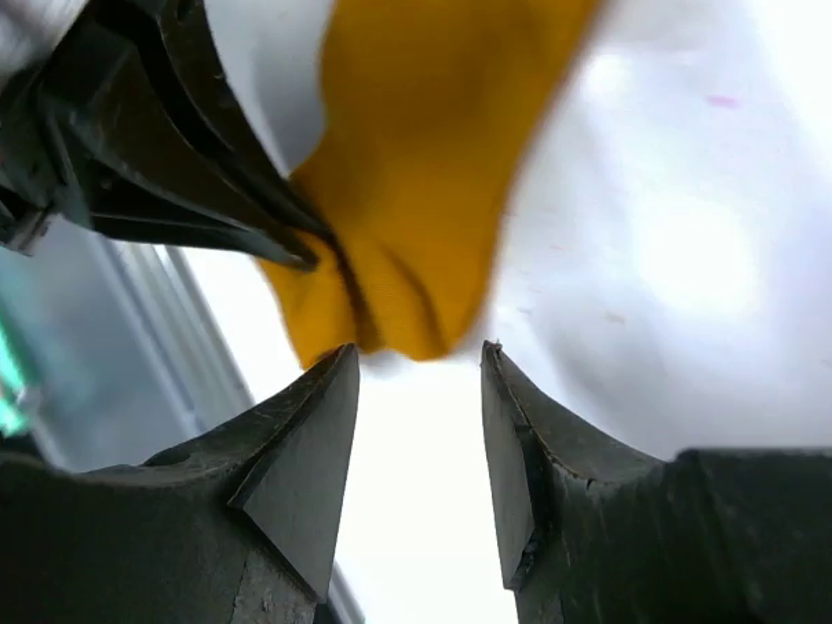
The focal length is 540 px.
1. Distance from the jaw tips to the orange fabric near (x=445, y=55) along the approach axis (metres)? No need to be exact. Digits only.
0.08
